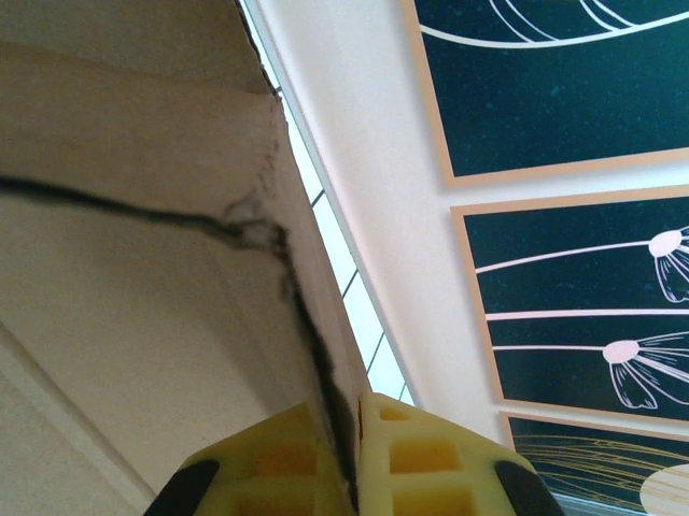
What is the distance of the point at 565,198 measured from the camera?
0.368m

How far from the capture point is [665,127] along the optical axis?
30.7cm

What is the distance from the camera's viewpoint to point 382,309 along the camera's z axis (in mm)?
515

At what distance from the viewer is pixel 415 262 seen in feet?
1.559

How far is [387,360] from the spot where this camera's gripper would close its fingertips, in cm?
43.5

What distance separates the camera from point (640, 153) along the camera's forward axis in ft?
1.063

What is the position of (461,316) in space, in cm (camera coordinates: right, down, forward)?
(14.2, 6.7, 50.7)

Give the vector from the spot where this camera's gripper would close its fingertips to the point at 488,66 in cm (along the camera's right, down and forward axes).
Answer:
(11.0, -18.3, 23.0)

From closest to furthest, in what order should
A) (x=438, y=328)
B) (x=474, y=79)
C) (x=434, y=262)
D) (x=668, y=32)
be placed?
(x=668, y=32) < (x=474, y=79) < (x=434, y=262) < (x=438, y=328)

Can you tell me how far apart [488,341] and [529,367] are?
62mm

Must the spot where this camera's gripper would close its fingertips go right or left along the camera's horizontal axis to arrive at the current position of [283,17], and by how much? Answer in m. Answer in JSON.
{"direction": "left", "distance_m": 0.050}

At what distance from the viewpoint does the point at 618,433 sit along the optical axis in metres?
0.543

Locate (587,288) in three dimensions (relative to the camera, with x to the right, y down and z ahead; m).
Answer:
(0.243, 0.028, 0.419)

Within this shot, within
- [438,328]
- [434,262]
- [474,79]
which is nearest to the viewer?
[474,79]

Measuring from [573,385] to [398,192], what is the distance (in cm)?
32.9

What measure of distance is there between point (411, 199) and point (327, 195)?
84 mm

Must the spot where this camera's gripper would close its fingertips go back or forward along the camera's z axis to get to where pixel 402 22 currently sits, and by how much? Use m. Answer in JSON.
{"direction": "forward", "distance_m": 0.230}

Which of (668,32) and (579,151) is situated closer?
(668,32)

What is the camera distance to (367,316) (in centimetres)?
47.7

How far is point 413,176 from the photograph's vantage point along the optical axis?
15.98 inches

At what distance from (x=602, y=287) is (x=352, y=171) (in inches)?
10.61

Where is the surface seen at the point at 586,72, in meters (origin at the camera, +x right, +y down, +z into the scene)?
(0.175, -0.135, 0.302)

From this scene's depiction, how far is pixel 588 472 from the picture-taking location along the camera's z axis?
0.622 meters

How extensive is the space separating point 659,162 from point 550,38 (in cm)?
12.9

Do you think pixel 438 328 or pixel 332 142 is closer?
pixel 332 142

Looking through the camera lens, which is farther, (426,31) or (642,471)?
(642,471)

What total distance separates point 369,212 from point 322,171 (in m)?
0.074
